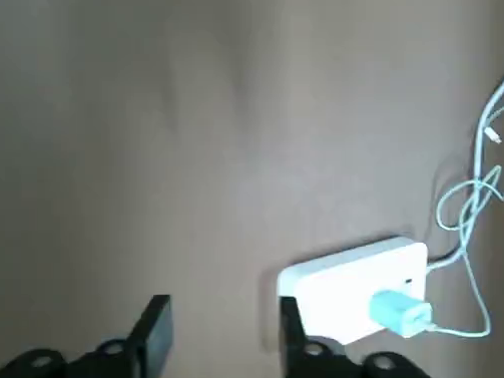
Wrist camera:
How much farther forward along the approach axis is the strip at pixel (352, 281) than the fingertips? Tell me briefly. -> 0.22 meters or so.
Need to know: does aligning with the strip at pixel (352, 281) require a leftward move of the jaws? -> no
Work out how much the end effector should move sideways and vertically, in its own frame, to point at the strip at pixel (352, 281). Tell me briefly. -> It's 0.11 meters to the right and 0.07 meters down.
